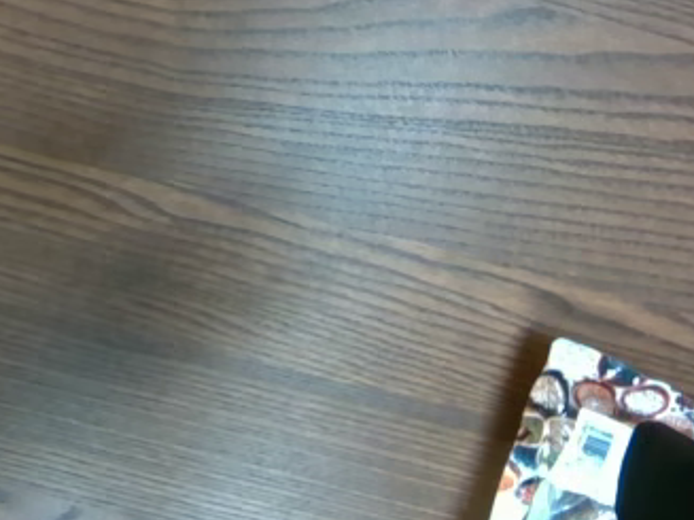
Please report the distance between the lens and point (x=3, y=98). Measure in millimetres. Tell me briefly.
Point (x=3, y=98) sits 288 mm from the camera.
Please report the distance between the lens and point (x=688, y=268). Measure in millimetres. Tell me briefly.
Point (x=688, y=268) sits 356 mm from the camera.
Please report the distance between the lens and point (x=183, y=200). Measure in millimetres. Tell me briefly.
Point (x=183, y=200) sits 310 mm from the camera.
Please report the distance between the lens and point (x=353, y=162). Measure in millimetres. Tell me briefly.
Point (x=353, y=162) sits 320 mm from the camera.
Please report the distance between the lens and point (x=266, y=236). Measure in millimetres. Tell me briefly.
Point (x=266, y=236) sits 319 mm from the camera.
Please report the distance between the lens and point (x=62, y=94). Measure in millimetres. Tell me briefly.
Point (x=62, y=94) sits 292 mm from the camera.
